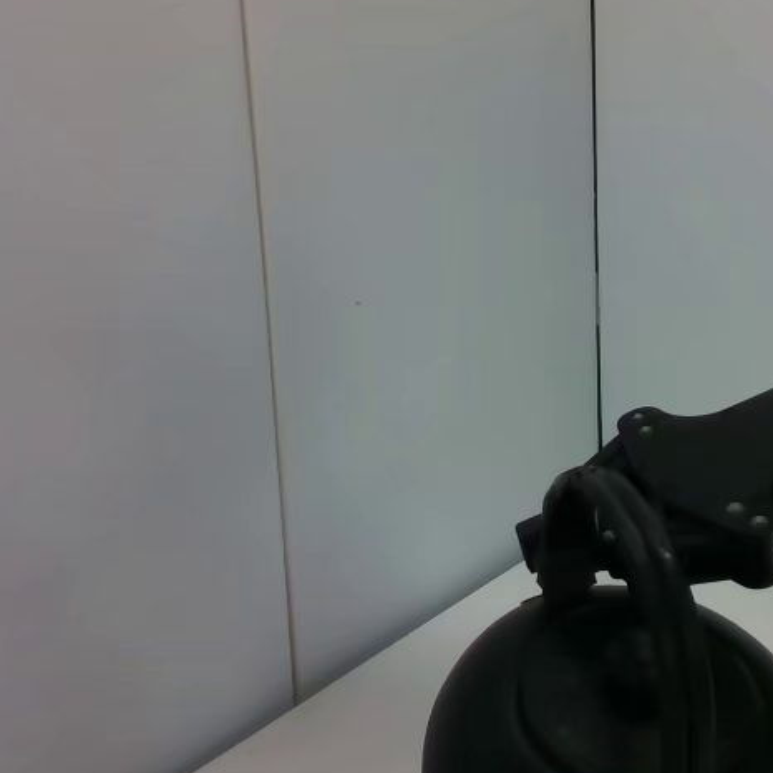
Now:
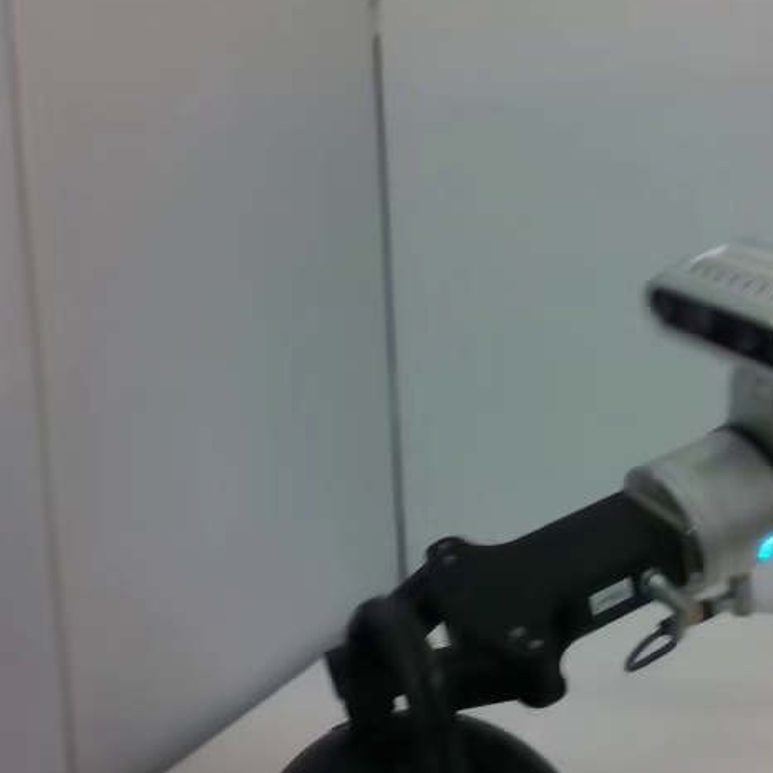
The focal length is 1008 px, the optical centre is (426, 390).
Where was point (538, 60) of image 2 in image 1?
out of view
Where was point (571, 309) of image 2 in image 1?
[752, 217]
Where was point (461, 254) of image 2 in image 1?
[634, 159]
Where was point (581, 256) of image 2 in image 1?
[766, 159]
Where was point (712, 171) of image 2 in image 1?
out of view
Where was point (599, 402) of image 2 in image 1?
out of view
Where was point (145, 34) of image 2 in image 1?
out of view
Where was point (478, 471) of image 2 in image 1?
[642, 389]
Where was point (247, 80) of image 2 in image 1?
out of view
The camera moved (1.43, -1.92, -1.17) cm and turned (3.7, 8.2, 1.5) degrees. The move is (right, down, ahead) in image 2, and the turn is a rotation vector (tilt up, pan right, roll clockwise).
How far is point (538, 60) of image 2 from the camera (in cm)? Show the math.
Match in image 1: out of view, so can't triangulate
Estimated depth: about 78.3 cm
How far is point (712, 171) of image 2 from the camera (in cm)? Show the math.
Match in image 1: out of view, so can't triangulate
Estimated depth: about 74.6 cm
